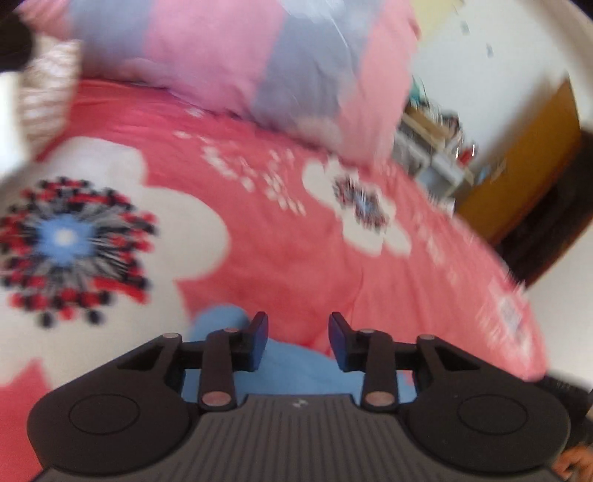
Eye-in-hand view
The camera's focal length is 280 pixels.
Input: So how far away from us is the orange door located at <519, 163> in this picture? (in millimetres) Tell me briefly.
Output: Looks like 1627 mm.
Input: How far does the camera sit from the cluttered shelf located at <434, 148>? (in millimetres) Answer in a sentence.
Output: The depth is 1604 mm.
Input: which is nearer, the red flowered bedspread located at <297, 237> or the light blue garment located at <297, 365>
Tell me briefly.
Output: Looks like the light blue garment.
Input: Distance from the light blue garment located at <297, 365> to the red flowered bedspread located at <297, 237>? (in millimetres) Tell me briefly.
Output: Estimated: 138 mm.
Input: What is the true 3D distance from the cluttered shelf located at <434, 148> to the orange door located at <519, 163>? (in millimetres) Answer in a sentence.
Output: It comes to 881 mm.
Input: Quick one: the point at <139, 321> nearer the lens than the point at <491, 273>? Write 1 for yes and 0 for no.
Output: 1
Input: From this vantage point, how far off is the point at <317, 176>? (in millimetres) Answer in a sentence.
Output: It's about 405 mm away.
